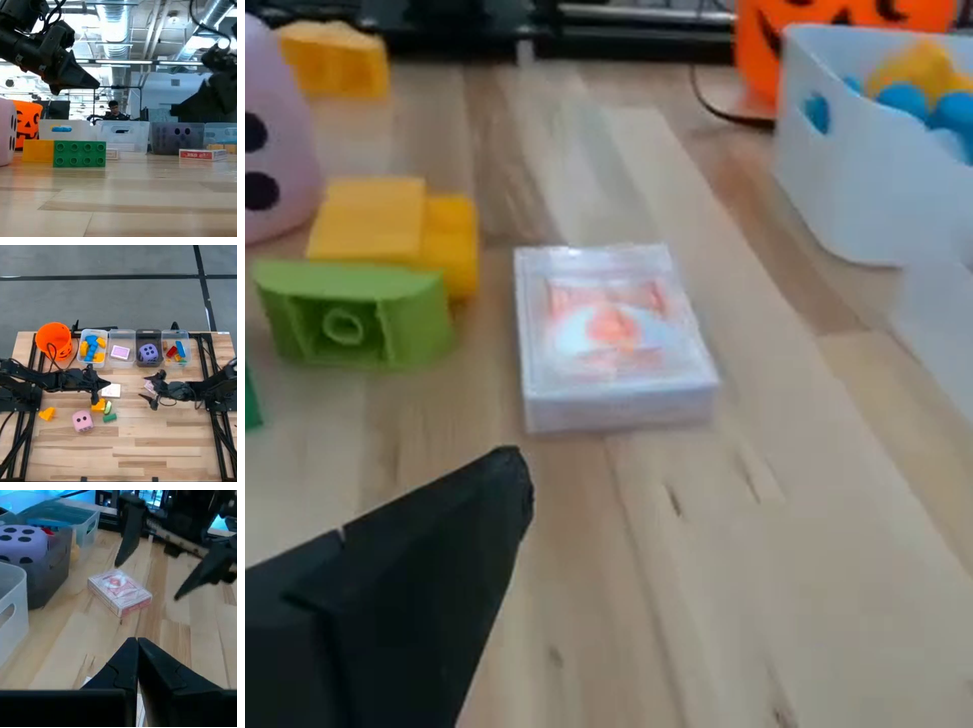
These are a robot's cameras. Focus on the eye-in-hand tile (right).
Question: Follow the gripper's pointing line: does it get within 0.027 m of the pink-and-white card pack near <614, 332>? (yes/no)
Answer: No

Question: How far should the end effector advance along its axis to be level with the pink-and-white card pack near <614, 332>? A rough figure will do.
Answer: Approximately 0.13 m

